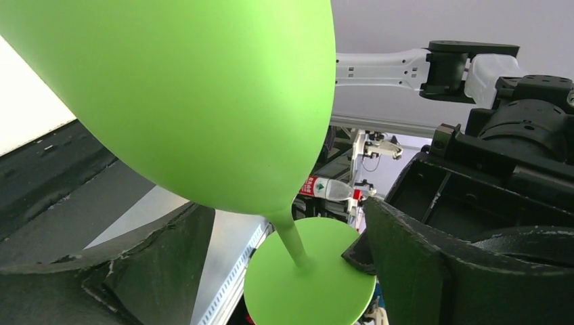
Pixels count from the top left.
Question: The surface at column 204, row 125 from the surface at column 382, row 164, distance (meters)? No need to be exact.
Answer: ~2.87 meters

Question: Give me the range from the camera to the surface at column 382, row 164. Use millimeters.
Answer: ~2802 millimeters

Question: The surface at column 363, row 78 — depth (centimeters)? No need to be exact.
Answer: ~52 centimeters

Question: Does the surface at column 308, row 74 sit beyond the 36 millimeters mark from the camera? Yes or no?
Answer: Yes

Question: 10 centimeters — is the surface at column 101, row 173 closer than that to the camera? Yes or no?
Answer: No

